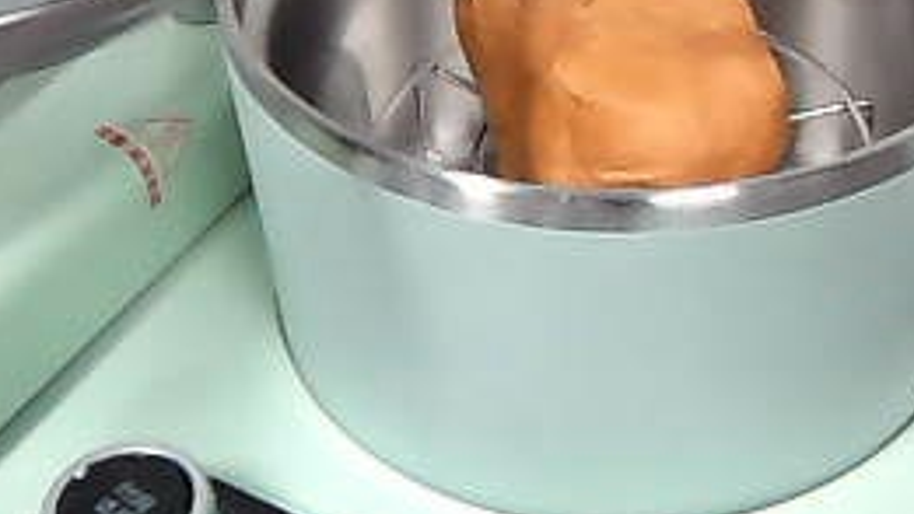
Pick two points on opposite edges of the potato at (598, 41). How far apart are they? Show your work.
Physical size ≈ 6.1 cm
Opposite edges: (460, 41), (772, 41)
Apparent size = 772 - 460 = 312 px
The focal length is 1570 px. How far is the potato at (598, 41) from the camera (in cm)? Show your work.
Distance = focal length × physical size / apparent size = 1570 × 6.1 / 312 = 30.7 cm
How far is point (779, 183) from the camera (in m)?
0.254
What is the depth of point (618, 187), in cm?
28.1
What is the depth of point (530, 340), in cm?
28.1
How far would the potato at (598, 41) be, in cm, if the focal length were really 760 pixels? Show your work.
Distance = focal length × physical size / apparent size = 760 × 6.1 / 312 = 14.9 cm
